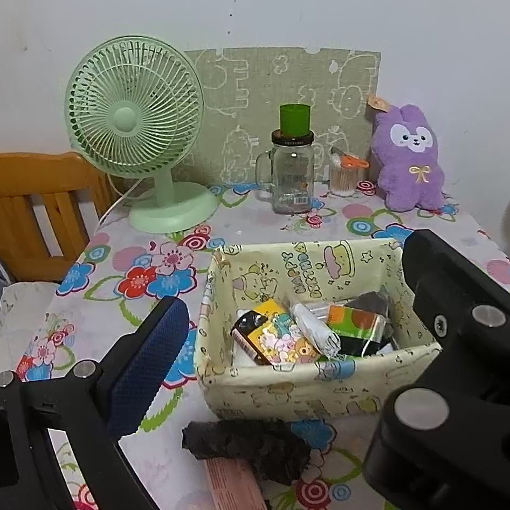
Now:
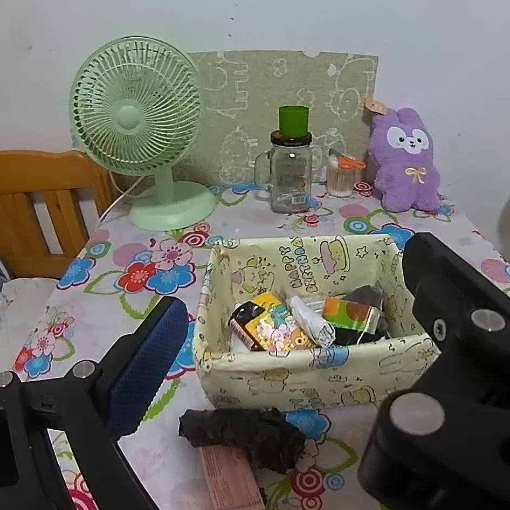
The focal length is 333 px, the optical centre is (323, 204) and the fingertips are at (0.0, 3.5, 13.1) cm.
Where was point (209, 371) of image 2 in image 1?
[211, 385]
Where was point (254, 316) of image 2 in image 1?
[257, 325]
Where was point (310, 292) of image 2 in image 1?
[314, 298]
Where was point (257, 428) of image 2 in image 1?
[262, 440]
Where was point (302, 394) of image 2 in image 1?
[307, 405]
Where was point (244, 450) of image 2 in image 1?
[248, 462]
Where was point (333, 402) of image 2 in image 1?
[338, 412]
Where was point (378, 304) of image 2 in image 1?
[384, 310]
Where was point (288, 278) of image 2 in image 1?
[291, 285]
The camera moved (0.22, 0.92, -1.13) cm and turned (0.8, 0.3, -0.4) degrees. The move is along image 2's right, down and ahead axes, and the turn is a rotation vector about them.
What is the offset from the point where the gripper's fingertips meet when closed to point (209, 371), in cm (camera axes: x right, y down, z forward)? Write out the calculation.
Match in image 1: (211, 385)
Lens distortion: too large to triangulate
Estimated depth ≈ 20.5 cm
Right of the camera ≈ -8.1 cm
Down from the camera ≈ 11.8 cm
From the fingertips = (right, down, depth) − fingertips = (-8.1, 11.8, 20.5) − (0.0, 3.5, 13.1) = (-8.1, 8.3, 7.4) cm
Between the fingers? no
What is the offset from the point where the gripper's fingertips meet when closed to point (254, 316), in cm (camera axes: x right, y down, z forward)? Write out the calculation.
Match in image 1: (257, 325)
Lens distortion: too large to triangulate
Estimated depth ≈ 28.5 cm
Right of the camera ≈ -6.2 cm
Down from the camera ≈ 10.1 cm
From the fingertips = (right, down, depth) − fingertips = (-6.2, 10.1, 28.5) − (0.0, 3.5, 13.1) = (-6.2, 6.6, 15.4) cm
Between the fingers? no
